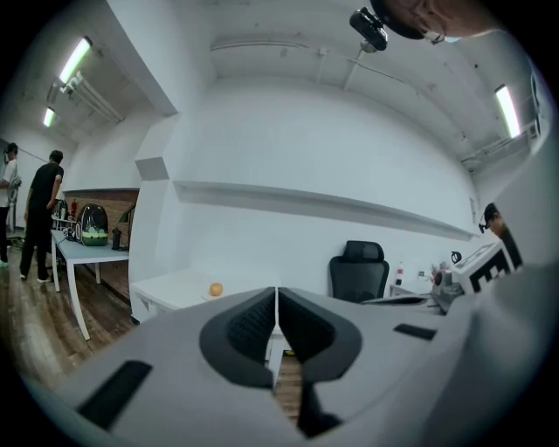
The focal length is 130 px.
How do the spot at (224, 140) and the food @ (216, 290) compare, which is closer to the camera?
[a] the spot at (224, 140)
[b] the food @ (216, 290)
[b]
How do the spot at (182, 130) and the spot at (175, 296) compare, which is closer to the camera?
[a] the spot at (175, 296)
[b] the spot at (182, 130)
[a]
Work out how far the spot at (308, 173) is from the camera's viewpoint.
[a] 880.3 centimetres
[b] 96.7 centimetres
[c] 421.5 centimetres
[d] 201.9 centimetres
[b]
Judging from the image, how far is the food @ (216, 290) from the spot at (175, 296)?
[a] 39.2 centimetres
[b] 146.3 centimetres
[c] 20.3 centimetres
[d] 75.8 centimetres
[c]
